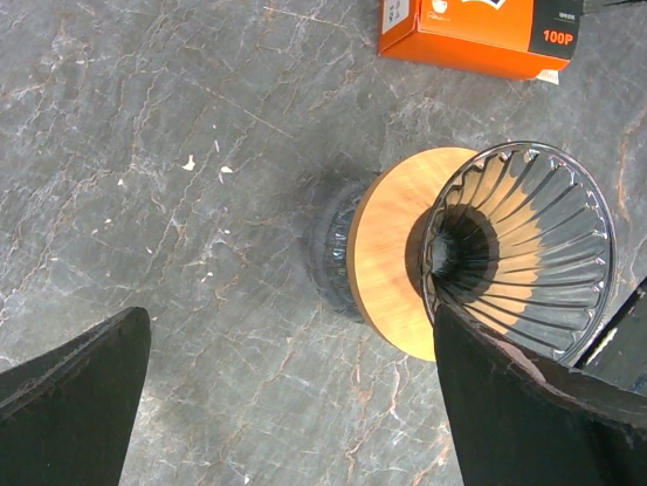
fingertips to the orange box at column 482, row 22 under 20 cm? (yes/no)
No.
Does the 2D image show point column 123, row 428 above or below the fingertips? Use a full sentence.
In the 2D image, point column 123, row 428 is below the fingertips.
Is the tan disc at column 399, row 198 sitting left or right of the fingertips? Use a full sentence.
The tan disc lies to the gripper's right.
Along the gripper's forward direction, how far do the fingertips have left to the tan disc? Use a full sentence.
The gripper's remaining advance to be level with the tan disc is 11.5 cm.
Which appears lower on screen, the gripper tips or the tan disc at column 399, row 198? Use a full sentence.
The gripper tips are lower in the image.
